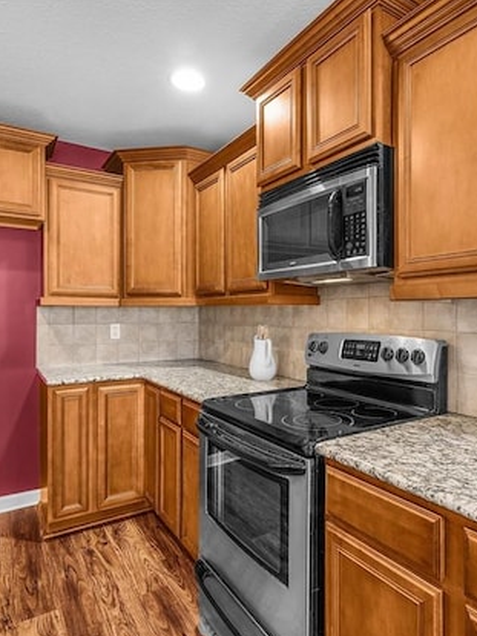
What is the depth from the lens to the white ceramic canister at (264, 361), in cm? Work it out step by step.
Edge pixels: (262, 338), (262, 381)
Actual span across the line of sight ≈ 24.1 cm
Span in pixels = 381 - 338 = 43 px
Focal length ≈ 450 px
Distance from the camera = focal length × actual span / span in pixels = 450 × 24.1 / 43 = 252.2 cm
